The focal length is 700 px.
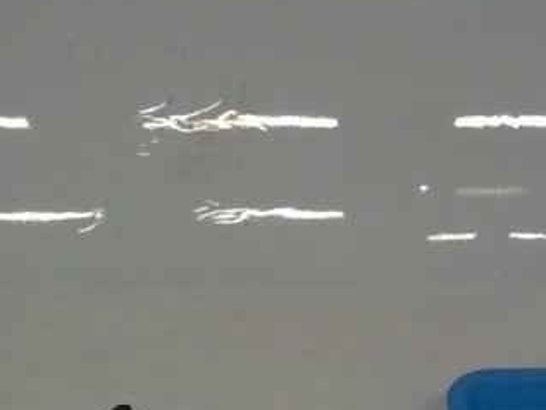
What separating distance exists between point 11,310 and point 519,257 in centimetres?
48.4

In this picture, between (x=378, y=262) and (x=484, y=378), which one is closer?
(x=484, y=378)

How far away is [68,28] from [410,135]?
0.337 meters

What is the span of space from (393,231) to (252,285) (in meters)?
0.147

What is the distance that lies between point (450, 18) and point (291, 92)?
0.164 metres

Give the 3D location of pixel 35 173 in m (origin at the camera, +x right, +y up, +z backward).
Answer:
(-0.225, 0.028, -0.708)

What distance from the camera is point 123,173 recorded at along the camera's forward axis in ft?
2.289

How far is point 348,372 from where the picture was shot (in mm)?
546

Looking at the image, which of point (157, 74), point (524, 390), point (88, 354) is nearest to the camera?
point (524, 390)

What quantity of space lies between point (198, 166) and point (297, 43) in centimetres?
14.9

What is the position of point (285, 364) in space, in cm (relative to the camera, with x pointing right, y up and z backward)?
(1.0, -13.2, -56.5)

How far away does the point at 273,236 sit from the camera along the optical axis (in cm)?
68.0

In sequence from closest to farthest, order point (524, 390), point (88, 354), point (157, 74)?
1. point (524, 390)
2. point (88, 354)
3. point (157, 74)

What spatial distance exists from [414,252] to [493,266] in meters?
0.079

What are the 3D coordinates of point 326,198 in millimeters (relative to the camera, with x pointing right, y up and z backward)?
(52, 5, -672)

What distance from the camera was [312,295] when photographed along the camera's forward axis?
0.664 metres

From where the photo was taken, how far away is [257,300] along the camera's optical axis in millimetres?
661

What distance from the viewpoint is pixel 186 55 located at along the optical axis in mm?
685

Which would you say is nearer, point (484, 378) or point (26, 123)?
point (484, 378)

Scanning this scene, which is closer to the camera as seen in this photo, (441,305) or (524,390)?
(524,390)

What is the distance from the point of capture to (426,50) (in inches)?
25.70

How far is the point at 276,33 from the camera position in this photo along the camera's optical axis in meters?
0.671

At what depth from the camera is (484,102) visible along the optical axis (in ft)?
2.125
